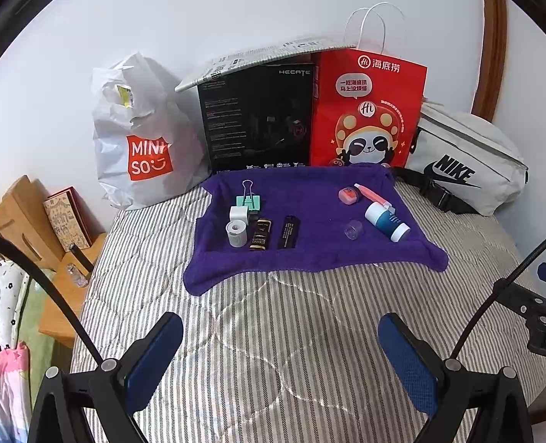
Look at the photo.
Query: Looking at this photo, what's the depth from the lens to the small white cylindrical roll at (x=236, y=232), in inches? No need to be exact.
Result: 13 inches
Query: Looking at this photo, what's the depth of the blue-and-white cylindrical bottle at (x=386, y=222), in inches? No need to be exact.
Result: 13 inches
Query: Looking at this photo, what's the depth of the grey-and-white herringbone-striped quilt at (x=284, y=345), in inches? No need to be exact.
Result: 10 inches
